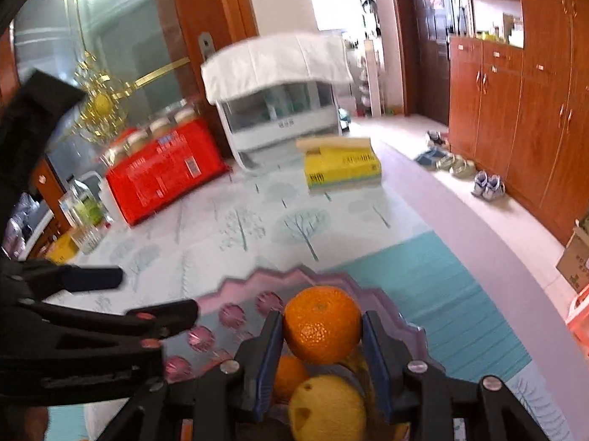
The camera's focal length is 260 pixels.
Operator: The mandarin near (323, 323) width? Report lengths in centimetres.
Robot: About 3.4 centimetres across.
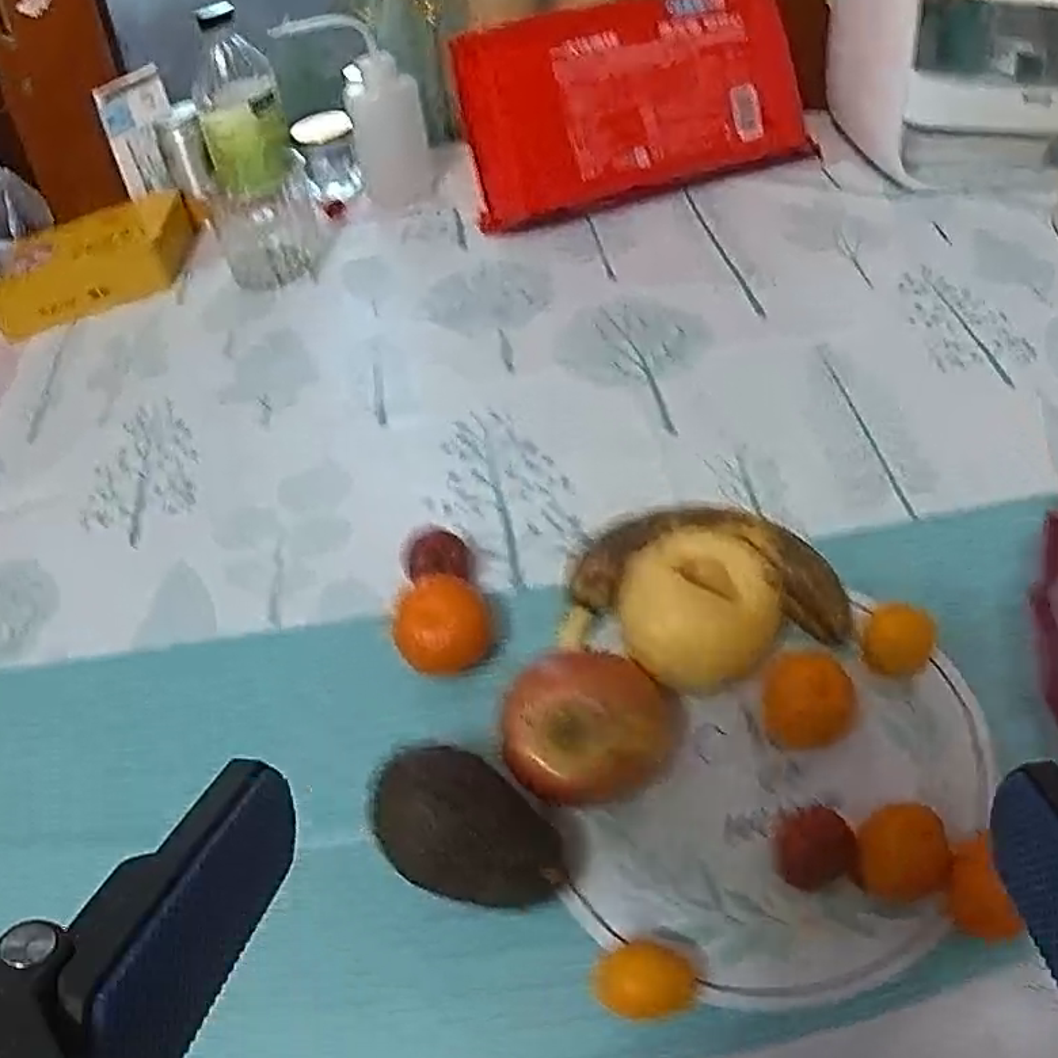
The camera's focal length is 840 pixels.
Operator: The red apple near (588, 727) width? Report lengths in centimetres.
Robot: About 6.8 centimetres across.
